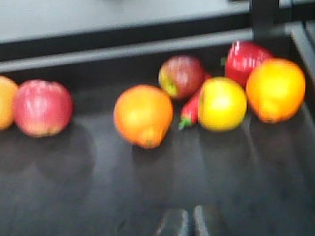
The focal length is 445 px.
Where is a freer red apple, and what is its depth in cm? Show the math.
Position in the image: (42, 107)
Edges: (39, 136), (46, 81)
Size in the image = √((46 − 39)² + (136 − 81)²) = 55 px
Physical size ≈ 9.1 cm
Distance = focal length × physical size ÷ size in the image = 445 × 9.1 ÷ 55 = 73.6 cm
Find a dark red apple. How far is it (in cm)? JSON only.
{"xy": [181, 76], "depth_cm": 75.0}
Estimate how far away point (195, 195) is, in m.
0.635
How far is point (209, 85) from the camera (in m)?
0.697
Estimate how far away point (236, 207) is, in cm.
61.1
